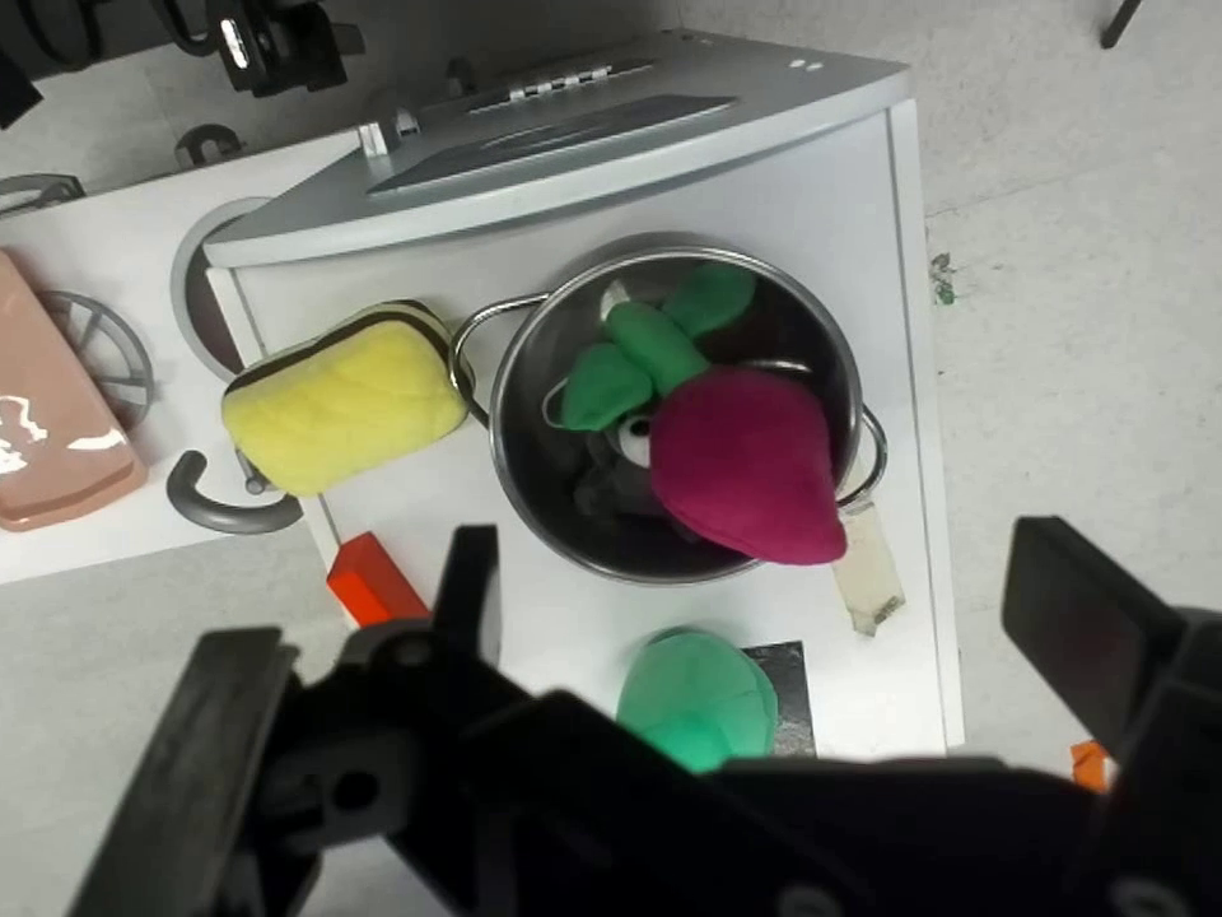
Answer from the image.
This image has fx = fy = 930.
**Question:** If you resized a life-size image of the pink plushy at (740, 428) to match the actual dimensions of the green plushy at (610, 386), would you be enlarging it?
**Answer:** no

**Question:** A slot cut to match the width of the pink plushy at (740, 428) is used for the green plushy at (610, 386). Is the slot too narrow or too wide for it?
**Answer:** too wide

